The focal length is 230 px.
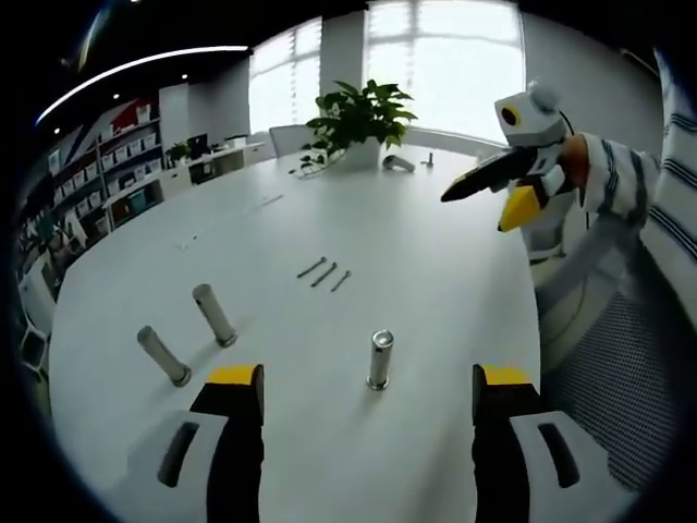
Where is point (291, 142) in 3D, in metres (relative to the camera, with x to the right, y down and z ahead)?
(-0.456, -0.781, 1.246)

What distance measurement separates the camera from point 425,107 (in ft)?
6.405

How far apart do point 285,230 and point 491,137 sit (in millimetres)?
2343

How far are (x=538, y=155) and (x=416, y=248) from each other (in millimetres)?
225

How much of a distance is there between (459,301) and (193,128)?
19.212 feet

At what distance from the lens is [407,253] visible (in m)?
0.337

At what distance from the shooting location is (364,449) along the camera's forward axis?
12.7 centimetres

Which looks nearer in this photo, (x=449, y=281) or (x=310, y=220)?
(x=449, y=281)

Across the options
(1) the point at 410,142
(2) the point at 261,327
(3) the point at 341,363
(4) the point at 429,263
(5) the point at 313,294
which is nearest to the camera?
(3) the point at 341,363

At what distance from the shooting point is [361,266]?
309mm

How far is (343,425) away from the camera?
14.3 centimetres

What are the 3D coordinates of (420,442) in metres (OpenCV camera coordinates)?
(0.042, 0.130, 0.130)

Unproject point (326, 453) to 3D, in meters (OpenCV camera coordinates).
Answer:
(-0.027, 0.133, 0.123)

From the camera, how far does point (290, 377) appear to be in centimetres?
17.5

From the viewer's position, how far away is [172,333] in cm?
19.1

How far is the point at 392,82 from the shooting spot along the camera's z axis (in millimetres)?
1930

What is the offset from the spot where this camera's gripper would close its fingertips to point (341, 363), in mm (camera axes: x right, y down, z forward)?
(-23, 26, 74)

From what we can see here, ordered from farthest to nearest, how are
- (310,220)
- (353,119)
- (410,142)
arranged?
(410,142), (353,119), (310,220)

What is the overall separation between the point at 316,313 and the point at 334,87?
3.004 meters

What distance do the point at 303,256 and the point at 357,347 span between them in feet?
0.559

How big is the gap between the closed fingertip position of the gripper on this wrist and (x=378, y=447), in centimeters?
7.3

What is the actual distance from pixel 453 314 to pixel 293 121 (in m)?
3.641

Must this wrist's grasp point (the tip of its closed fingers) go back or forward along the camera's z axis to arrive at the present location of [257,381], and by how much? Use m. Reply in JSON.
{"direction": "back", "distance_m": 0.028}

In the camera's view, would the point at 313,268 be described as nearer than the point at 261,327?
No

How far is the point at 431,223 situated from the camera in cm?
42.6

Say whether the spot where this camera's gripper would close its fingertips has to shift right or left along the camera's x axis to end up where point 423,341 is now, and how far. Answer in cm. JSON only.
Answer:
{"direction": "right", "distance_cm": 5.4}

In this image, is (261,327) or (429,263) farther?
(429,263)
